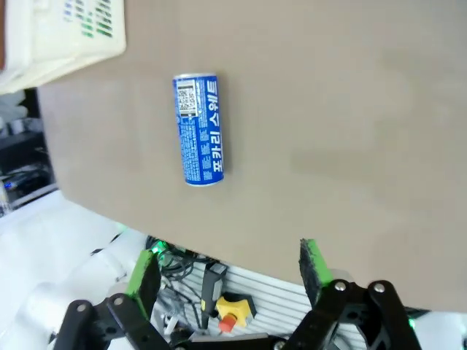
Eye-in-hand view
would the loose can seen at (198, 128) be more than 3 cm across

Yes

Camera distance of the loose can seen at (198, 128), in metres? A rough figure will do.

0.30 m

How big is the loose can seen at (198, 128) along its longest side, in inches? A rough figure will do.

5 in

